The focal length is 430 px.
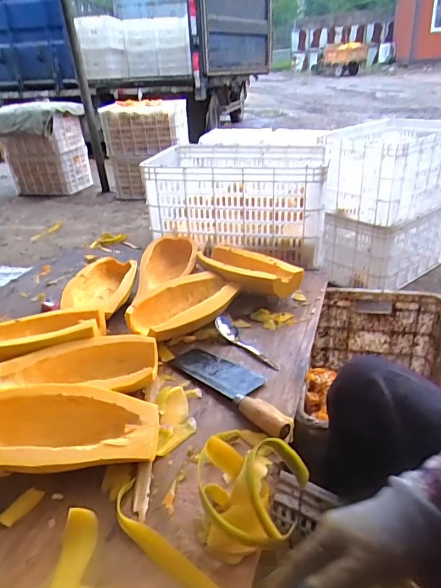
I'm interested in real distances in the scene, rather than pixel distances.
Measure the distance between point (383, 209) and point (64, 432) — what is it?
1.266 meters

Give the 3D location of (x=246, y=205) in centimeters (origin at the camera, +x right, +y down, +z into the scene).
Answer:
(7.2, -24.4, 120.0)

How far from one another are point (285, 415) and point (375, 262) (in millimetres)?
1121

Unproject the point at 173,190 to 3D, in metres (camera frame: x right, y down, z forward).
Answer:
(-0.135, -0.298, 1.248)

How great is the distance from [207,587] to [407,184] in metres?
1.385

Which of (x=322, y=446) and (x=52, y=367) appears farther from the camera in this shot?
(x=322, y=446)

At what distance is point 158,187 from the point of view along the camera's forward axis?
1251 millimetres

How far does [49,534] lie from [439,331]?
39.19 inches

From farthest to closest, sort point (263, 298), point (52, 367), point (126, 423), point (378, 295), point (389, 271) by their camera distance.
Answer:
point (389, 271)
point (378, 295)
point (263, 298)
point (52, 367)
point (126, 423)

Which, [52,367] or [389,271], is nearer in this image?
[52,367]

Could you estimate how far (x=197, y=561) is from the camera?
1.551ft

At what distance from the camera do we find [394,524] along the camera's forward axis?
1.165 ft

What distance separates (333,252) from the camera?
1.753 meters

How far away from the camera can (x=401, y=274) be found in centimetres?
170.5

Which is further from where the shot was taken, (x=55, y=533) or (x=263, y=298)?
(x=263, y=298)

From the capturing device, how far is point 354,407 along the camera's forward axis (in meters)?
0.523

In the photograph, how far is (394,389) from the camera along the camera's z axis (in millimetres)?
509

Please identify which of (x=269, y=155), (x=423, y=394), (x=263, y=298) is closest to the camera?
(x=423, y=394)

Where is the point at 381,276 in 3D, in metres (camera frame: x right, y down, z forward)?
(0.611, -0.065, 1.645)

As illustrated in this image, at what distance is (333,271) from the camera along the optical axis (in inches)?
70.59

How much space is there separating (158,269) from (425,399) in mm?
716

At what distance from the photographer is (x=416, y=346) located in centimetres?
121.8

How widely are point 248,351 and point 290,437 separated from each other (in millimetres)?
219
